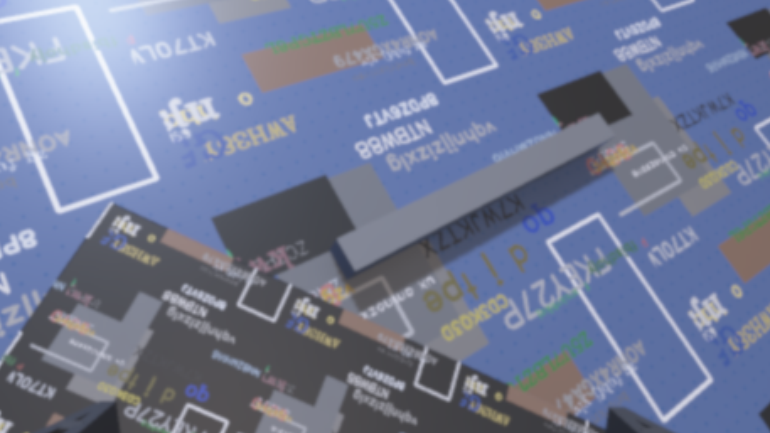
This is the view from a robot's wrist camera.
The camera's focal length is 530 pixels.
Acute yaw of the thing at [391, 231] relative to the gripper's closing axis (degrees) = 32
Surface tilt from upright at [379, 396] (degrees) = 90
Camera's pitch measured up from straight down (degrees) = 30
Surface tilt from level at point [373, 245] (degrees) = 0
